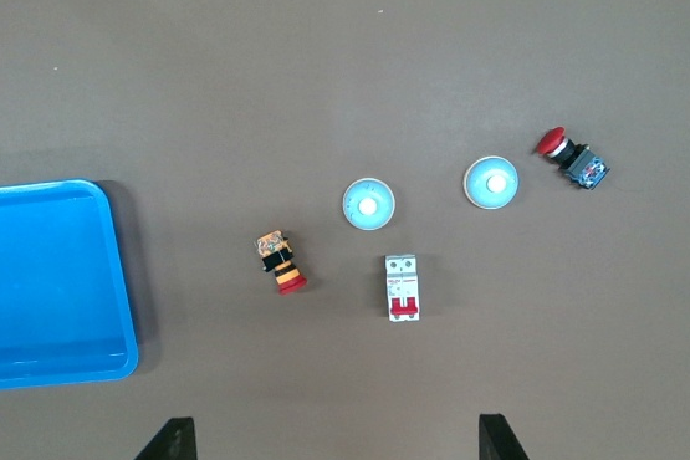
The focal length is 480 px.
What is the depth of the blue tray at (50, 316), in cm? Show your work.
Real size ≈ 26.2 cm
Edges: (37, 184), (54, 383)
Size in the image = √((54 − 37)² + (383 − 184)²) = 200 px
Depth = focal length × real size ÷ size in the image = 480 × 26.2 ÷ 200 = 62.9 cm
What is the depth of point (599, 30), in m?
0.554
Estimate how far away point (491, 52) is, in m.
0.565
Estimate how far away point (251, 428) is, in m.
0.668
